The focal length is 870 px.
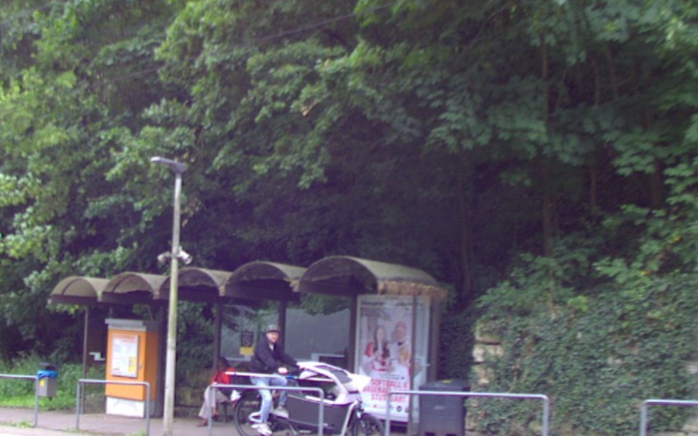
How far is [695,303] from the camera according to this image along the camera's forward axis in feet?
38.3

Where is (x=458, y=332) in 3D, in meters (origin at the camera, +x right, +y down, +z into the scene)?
(1.77, 1.85, 14.76)

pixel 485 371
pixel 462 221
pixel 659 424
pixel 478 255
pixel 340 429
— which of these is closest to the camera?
pixel 659 424

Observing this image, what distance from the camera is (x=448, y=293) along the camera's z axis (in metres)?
15.2

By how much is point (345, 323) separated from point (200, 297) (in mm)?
2791

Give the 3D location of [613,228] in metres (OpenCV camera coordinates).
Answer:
(3.64, 0.19, 13.14)

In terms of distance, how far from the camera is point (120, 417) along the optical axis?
1705cm

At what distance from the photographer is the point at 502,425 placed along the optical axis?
12418 mm

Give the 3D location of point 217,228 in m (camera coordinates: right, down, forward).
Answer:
(-2.99, 0.22, 19.82)

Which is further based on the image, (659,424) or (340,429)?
(340,429)

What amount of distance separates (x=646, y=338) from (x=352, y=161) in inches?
252

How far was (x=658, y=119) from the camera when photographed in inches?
535

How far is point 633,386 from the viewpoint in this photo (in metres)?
11.8

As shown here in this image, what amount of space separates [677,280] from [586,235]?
3158 millimetres

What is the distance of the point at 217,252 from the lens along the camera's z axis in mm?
19436

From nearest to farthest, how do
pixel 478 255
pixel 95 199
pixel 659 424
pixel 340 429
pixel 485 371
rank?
pixel 659 424, pixel 340 429, pixel 485 371, pixel 478 255, pixel 95 199

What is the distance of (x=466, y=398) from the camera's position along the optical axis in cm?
1306

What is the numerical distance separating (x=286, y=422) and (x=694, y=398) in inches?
206

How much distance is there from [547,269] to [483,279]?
1.09m

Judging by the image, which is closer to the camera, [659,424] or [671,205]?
[659,424]

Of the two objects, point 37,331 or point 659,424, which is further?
point 37,331

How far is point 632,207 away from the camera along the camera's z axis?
15580 mm

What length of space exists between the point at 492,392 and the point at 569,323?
54.7 inches
